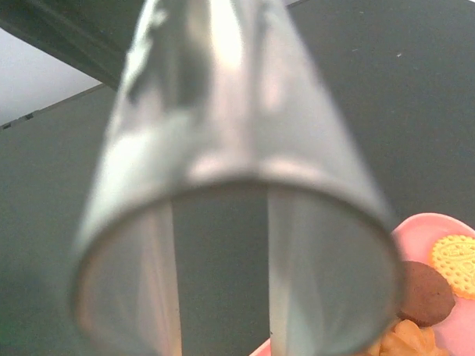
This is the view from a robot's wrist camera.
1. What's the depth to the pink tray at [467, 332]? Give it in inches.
Approx. 9.0 inches
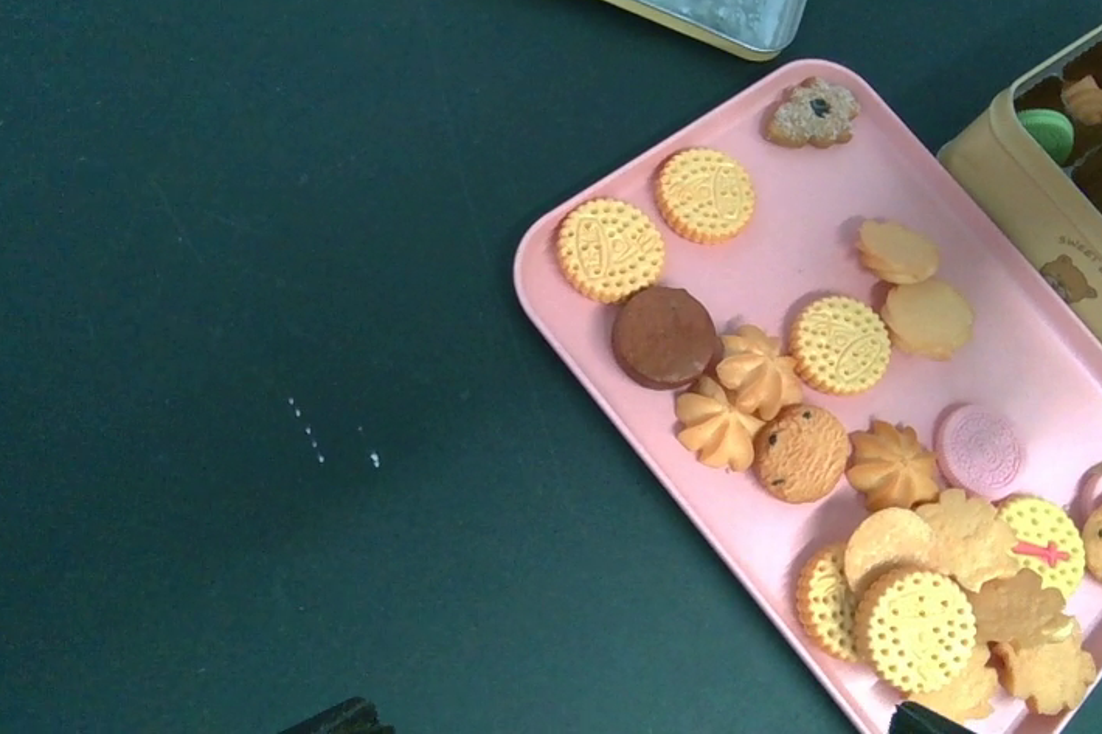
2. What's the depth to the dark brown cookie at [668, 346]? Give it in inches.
Approx. 11.2 inches
